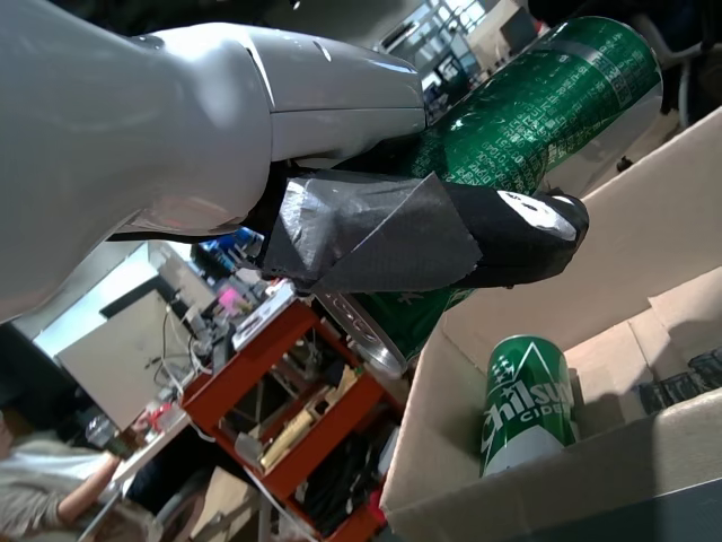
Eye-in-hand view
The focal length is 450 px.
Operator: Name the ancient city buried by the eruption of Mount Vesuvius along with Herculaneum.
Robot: Pompeii
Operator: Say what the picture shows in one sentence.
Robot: A robot gripper patched with grey tape holds a green can near an open cardboard box with another green can inside, in a cluttered workspace with a red cart.
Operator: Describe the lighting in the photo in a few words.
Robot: Uneven, with bright highlights and dark shadows
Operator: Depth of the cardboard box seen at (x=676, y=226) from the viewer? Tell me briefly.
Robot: I'd say 10.3 inches.
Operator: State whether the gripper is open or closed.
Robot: The gripper is closed around an object.
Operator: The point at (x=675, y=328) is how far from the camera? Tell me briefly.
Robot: Roughly 10.0 inches.
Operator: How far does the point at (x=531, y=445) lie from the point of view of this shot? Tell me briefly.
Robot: I'd estimate 8.4 inches.
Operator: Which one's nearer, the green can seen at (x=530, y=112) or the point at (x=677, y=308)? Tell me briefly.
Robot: Pretty sure it's the green can seen at (x=530, y=112).
